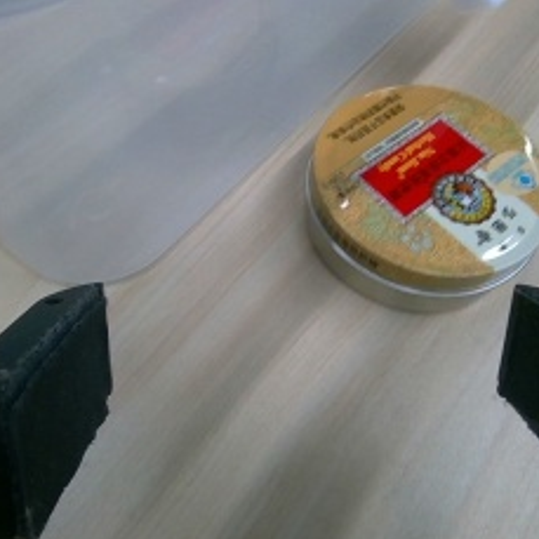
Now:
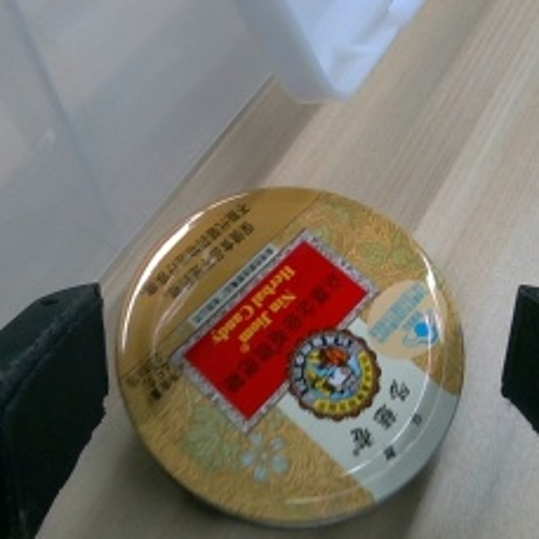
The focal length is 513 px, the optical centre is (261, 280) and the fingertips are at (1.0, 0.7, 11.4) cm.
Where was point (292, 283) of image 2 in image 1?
[433, 143]
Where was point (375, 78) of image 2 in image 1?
[481, 38]
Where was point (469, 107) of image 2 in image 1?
out of view
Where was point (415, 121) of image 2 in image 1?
[509, 73]
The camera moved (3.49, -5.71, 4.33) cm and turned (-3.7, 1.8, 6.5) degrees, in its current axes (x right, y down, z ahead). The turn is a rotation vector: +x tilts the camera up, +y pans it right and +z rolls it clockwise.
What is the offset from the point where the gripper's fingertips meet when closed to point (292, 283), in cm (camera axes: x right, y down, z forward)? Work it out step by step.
In image 1: (433, 143)
Lens distortion: small
Without the rotation = (433, 143) rotated by (3.7, -1.8, -6.5) degrees = (400, 90)
Parallax in y = 90 - 283 = -193 px
Pixels from centre = 90 - 280 = -190 px
Depth = (focal length · move down - pixels from centre · move ahead) / parallax = (513 · (-5.71) - (-190) · 4.33) / (-193) = (-2929.23 - (-822.7)) / (-193) = -2106.53 / (-193) = 10.9 cm
Right of the camera = (x - centre x) · depth / focal length = (292 - 261) · 10.9 / 513 = 0.7 cm
Down from the camera = (y - centre y) · depth / focal length = (283 - 280) · 10.9 / 513 = 0.1 cm
Offset = (right, down, depth) - fingertips = (0.7, 0.1, 10.9) - (1.0, 0.7, 11.4) = (-0.3, -0.6, -0.5) cm
Between the fingers? yes
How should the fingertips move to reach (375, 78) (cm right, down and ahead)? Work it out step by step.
In image 1: (481, 38)
Lens distortion: small
Without the rotation = (481, 38) rotated by (3.7, -1.8, -6.5) degrees = (438, -24)
Parallax in y = -24 - 78 = -102 px
Pixels from centre = -24 - 280 = -304 px
Depth = (focal length · move down - pixels from centre · move ahead) / parallax = (513 · (-5.71) - (-304) · 4.33) / (-102) = (-2929.23 - (-1316.32)) / (-102) = -1612.91 / (-102) = 15.8 cm
Right of the camera = (x - centre x) · depth / focal length = (375 - 261) · 15.8 / 513 = 3.5 cm
Down from the camera = (y - centre y) · depth / focal length = (78 - 280) · 15.8 / 513 = -6.2 cm
Offset = (right, down, depth) - fingertips = (3.5, -6.2, 15.8) - (1.0, 0.7, 11.4) = (2.5, -6.9, 4.4) cm
Between the fingers? no
